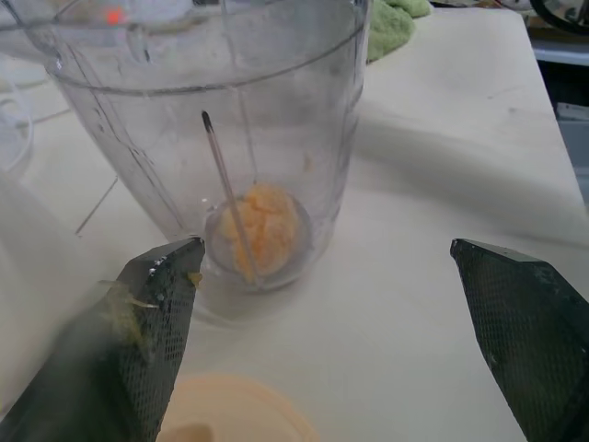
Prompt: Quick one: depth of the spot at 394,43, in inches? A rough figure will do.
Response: 17 in

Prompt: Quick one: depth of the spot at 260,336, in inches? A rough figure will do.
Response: 9 in

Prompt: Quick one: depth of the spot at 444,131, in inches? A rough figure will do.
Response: 14 in

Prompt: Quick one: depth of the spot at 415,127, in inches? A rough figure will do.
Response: 14 in

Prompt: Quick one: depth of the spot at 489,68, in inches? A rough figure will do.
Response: 16 in

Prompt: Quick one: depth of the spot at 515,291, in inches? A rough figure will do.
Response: 3 in

